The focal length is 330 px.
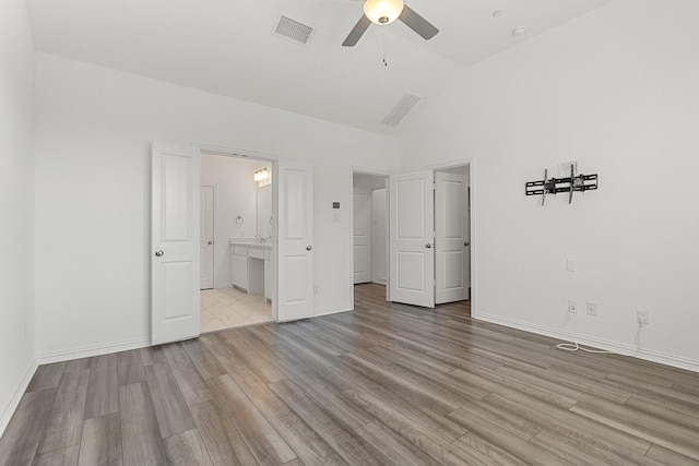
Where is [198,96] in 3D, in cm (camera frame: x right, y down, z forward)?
(-179, -161, 391)

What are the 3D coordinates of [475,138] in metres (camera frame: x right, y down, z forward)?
(1.75, -1.31, 4.58)

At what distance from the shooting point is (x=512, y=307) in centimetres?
419

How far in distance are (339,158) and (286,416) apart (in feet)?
12.5

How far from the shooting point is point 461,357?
314cm

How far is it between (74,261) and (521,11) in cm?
515

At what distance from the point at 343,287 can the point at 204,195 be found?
12.4ft

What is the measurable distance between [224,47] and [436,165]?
327 cm

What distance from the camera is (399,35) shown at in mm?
3770

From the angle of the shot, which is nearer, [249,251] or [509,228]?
[509,228]

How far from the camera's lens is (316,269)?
4.88 m

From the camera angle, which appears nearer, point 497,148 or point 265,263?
point 497,148

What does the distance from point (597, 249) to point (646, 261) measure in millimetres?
395

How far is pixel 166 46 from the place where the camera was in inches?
129

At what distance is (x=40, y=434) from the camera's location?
198 centimetres

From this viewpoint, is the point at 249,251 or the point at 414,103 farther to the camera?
the point at 249,251

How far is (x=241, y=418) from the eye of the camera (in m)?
2.13

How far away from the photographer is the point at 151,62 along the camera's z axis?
342 centimetres

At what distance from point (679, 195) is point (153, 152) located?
5051 millimetres

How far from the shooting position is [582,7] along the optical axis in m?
3.39

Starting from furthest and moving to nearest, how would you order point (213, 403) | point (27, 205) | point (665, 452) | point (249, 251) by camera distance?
point (249, 251), point (27, 205), point (213, 403), point (665, 452)

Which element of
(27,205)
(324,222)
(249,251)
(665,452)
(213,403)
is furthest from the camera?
(249,251)

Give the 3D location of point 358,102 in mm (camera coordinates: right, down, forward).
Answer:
(132, -1863, 4707)
